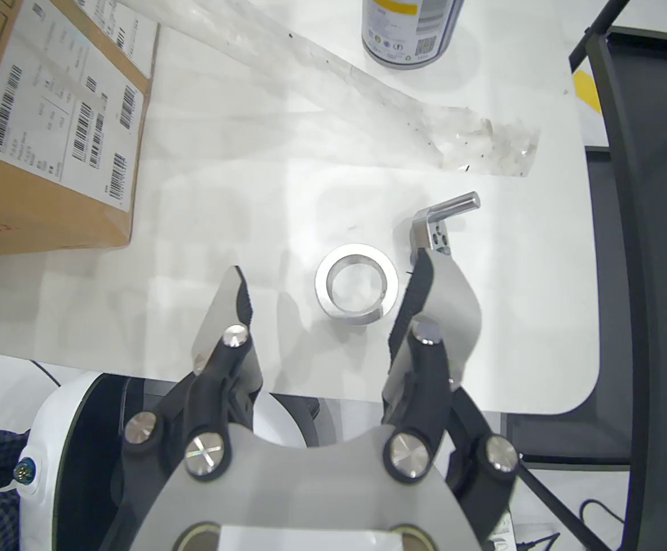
Please determine how far apart the small metal bracket at (437, 224) and the white table at (220, 205) are. Report lengths in centimeters. Digits only.

14.8

How far does the point at (72, 273) lie from the point of view of this shot? Report lengths in centimeters. Digits only.

19.7

Tell me how far into the scene the small metal bracket at (437, 224) sits, measured from the camera. Report lengths in centimeters. Digits only.

16.1

Estimate, in the real 3D scene, the distance from the point at (349, 327) to the point at (105, 400). Report lengths in centimeters. Digits only.

60.2

Compute the depth of the white table at (220, 205) in camera coordinates. Report lengths in centimeters. Digits only.

19.0

What depth would a depth sensor at the camera report for the point at (505, 331)? Report lengths in centimeters. Digits only.

16.8

How far away does the point at (349, 327) sit from the point where this was shot? Report lengths in centimeters. Digits only.

17.6

